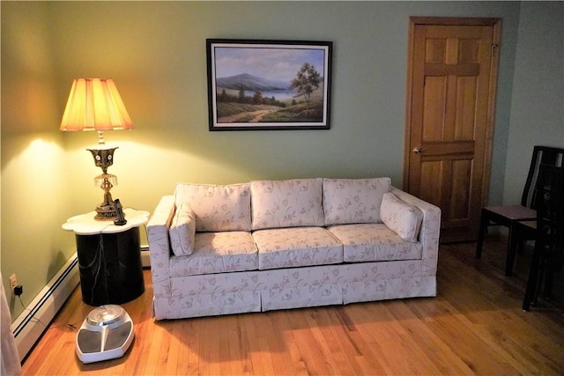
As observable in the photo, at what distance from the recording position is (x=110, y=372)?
2.17m

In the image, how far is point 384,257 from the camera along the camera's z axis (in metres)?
2.84

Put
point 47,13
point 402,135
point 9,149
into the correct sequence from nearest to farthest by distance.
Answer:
point 9,149 < point 47,13 < point 402,135

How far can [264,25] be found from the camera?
132 inches

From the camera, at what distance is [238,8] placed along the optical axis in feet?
10.8

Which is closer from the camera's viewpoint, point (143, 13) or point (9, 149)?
point (9, 149)

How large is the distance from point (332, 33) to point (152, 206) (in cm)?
209

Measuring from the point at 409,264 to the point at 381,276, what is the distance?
0.22 m

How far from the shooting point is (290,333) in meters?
2.53

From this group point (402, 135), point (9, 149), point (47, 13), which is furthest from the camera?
point (402, 135)

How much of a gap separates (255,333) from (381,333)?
76cm

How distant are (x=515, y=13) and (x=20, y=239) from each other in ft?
14.0

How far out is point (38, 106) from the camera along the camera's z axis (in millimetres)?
2787

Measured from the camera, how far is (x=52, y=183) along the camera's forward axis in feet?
9.72

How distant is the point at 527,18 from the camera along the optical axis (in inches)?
144

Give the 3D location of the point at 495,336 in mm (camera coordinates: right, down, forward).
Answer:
(1267, 883, 2463)

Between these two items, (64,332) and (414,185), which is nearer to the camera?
(64,332)

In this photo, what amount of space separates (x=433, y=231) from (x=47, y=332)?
2.57 metres

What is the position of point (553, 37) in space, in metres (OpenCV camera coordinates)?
(2.25, -1.25, 3.44)

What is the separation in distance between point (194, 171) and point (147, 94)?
0.71 metres

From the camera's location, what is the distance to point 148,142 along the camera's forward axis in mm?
3371

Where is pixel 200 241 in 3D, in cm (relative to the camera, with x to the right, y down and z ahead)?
(-56, 37, 285)

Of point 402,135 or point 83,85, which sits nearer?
point 83,85
